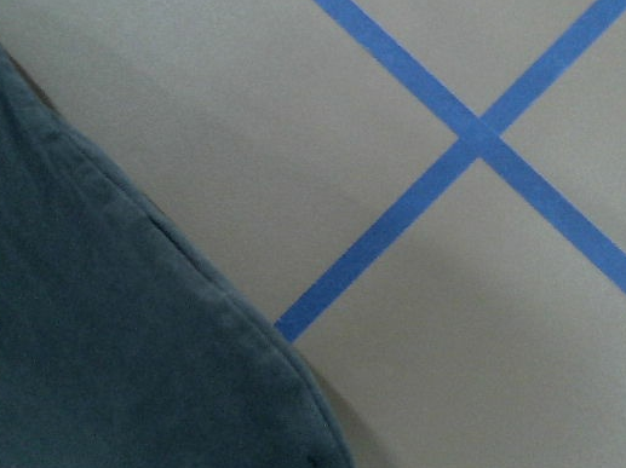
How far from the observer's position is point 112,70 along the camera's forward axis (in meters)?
0.22

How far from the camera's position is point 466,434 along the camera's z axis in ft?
0.67

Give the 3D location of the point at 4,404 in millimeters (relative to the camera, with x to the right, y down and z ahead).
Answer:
(-117, 65, 210)

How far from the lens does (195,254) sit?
20.2cm

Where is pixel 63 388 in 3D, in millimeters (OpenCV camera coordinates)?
(-93, 58, 208)

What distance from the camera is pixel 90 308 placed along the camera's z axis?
8.15 inches

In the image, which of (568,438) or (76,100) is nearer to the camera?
(568,438)

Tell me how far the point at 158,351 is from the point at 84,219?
2.21 inches

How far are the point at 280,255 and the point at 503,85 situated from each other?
0.10 meters

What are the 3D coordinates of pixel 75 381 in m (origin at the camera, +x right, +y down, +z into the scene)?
(-0.088, 0.055, 0.207)

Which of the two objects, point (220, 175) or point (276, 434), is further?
point (220, 175)

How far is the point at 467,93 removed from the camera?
0.21m

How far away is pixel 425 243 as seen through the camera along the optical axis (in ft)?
0.68

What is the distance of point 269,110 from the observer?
0.700 ft

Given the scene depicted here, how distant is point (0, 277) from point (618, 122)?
23.6cm

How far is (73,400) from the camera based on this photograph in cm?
20.7

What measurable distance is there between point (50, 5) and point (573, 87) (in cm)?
20.6

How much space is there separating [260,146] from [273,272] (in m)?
0.05

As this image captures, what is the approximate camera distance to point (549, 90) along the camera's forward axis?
0.670ft

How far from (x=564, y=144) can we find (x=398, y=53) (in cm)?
6.8

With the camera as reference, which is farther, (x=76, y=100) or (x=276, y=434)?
(x=76, y=100)
